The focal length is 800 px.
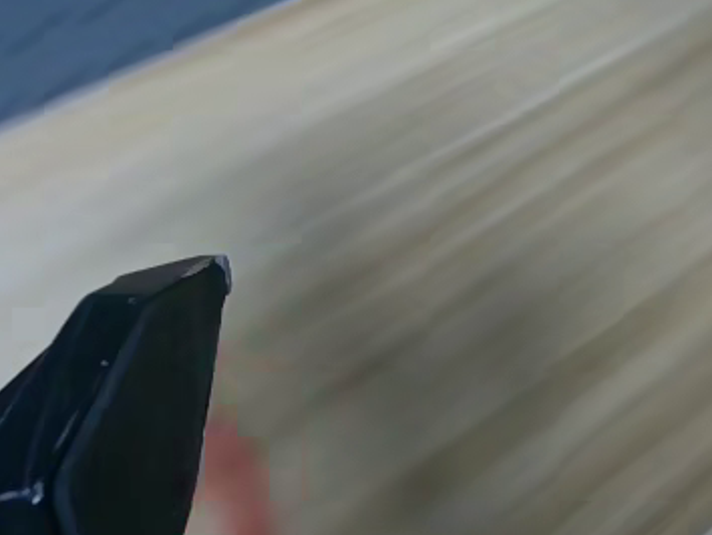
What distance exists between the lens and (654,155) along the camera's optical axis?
0.27 metres

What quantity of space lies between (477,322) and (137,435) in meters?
0.18

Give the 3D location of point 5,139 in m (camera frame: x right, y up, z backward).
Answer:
(-0.124, 0.046, -0.290)

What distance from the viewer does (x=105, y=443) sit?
0.07 meters

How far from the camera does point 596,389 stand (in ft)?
0.76

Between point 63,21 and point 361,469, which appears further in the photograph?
point 63,21

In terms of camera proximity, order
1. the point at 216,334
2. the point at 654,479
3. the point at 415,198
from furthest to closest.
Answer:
the point at 415,198 > the point at 654,479 > the point at 216,334

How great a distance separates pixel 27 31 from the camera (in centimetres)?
29.2

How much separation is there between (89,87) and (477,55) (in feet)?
0.48

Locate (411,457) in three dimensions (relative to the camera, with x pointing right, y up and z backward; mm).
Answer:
(16, -53, -225)

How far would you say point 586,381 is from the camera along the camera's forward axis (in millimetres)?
233

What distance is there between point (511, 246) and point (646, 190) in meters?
0.05

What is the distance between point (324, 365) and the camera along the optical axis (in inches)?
9.47

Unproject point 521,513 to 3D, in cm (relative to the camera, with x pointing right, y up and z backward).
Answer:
(4.5, -6.6, -21.5)

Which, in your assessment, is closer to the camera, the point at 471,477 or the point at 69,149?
the point at 471,477

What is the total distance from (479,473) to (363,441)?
0.03 m

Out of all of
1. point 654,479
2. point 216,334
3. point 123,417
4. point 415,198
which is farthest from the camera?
point 415,198

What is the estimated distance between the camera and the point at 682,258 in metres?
0.25

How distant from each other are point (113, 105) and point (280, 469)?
0.15 meters

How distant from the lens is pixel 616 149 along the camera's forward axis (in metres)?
0.27

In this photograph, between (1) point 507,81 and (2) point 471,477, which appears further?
(1) point 507,81

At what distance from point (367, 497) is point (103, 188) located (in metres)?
0.14

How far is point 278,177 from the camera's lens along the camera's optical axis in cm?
27.7
